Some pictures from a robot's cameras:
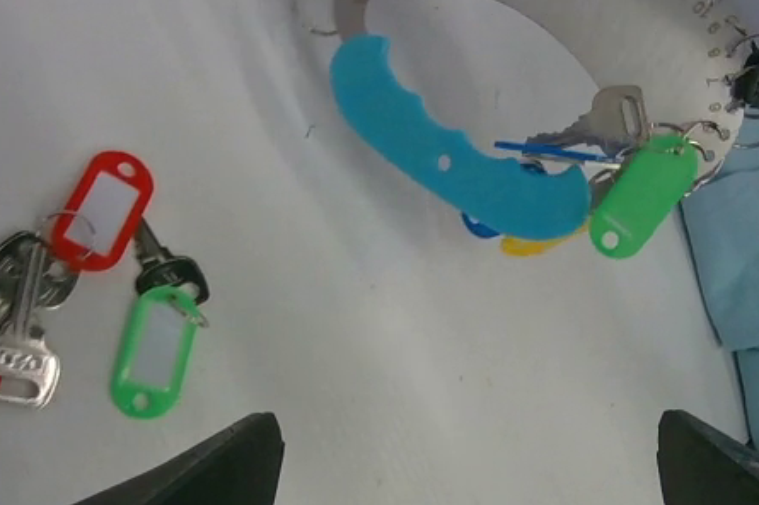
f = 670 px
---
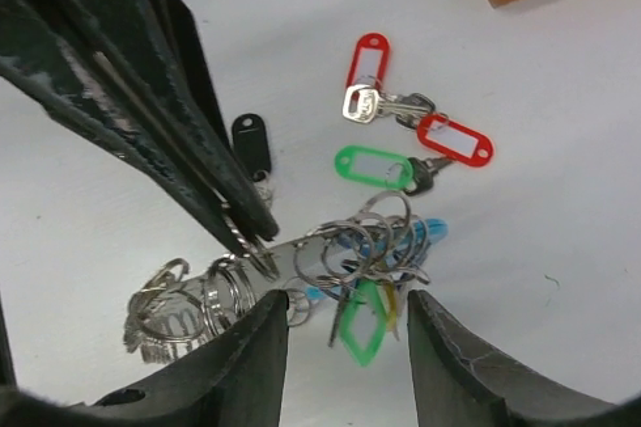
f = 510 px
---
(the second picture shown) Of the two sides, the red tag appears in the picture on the right.
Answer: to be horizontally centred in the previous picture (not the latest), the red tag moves right.
